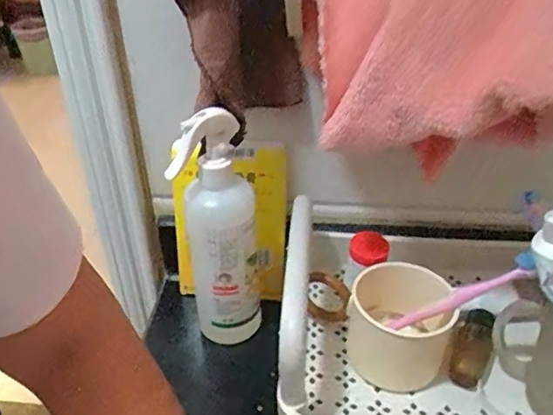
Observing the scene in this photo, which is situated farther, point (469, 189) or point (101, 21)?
point (469, 189)

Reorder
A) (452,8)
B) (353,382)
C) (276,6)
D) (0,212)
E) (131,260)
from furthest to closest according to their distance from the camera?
(131,260) → (353,382) → (276,6) → (452,8) → (0,212)

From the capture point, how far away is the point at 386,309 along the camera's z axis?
1.698 feet

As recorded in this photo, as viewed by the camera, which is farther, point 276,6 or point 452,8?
point 276,6

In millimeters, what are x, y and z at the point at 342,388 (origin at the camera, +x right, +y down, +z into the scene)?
(57, 156, 473)

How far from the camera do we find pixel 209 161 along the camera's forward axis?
18.20 inches

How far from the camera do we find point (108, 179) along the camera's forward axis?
0.59 metres

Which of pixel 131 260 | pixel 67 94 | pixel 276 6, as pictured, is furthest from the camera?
pixel 131 260

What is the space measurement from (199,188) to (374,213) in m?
0.21

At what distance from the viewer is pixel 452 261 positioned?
57.4cm

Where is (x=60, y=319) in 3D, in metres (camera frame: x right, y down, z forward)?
(-0.144, 0.075, 0.360)

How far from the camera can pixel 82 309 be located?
14.21 inches

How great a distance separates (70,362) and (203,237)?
6.95 inches

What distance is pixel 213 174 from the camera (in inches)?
18.50

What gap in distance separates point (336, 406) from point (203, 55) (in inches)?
12.20

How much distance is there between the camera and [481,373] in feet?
1.55

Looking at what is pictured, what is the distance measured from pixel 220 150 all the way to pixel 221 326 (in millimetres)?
187

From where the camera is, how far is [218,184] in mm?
478

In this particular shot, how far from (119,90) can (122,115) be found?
26 mm

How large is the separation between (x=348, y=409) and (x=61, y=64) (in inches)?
16.26

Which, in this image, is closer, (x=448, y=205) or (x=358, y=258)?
(x=358, y=258)

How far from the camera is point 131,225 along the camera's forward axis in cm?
62.9

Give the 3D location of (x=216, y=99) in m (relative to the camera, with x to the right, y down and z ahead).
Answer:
(-0.051, -0.091, 0.459)
